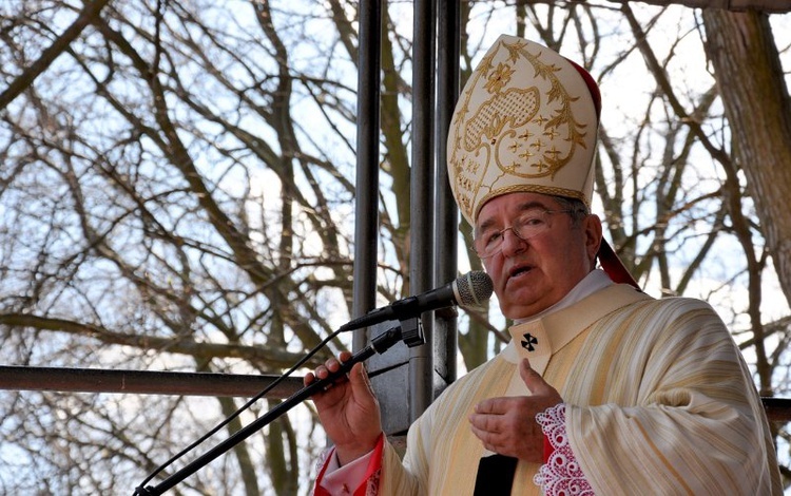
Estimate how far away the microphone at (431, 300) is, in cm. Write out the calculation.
Edges: (344, 324), (491, 295)
Actual span parallel to the image plane: about 29.9 cm
Apparent span = sqrt((491 - 344)^2 + (324 - 295)^2) = 150 px
Focal length: about 2740 px
Depth = focal length * actual span / apparent span = 2740 * 29.9 / 150 = 546.2 cm
